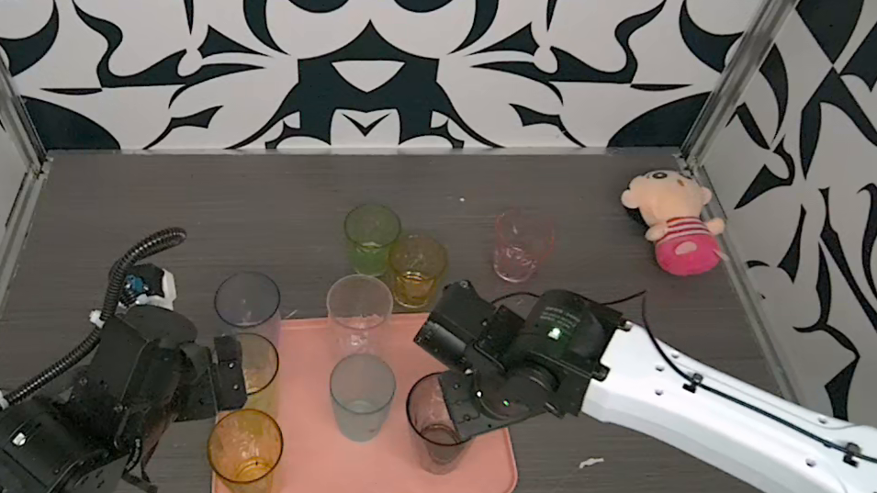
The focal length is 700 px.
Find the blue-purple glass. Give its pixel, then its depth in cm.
(246, 300), 88.0 cm
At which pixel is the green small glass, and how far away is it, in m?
(372, 234), 1.089 m
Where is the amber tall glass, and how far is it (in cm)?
(252, 440), 79.1 cm
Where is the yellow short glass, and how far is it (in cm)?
(417, 261), 104.1 cm
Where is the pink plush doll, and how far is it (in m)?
(672, 207), 1.079 m
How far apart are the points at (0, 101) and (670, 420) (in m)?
1.113
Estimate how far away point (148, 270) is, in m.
0.630
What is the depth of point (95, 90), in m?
1.186
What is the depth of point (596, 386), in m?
0.493
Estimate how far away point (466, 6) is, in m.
1.071
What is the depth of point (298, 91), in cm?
118.4
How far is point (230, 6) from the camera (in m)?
1.067
